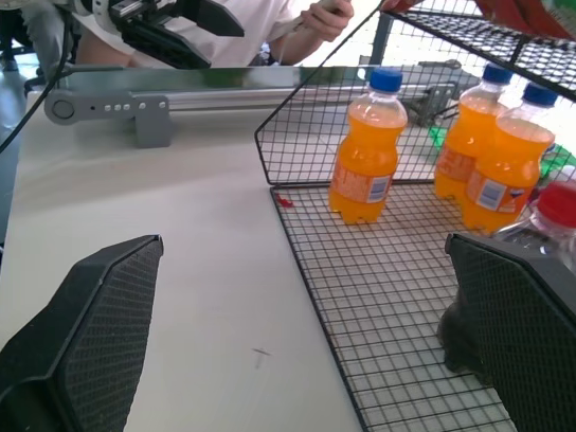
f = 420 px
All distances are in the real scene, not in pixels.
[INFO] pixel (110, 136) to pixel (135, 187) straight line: 133mm
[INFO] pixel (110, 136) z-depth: 550mm
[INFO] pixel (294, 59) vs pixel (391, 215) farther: pixel (294, 59)
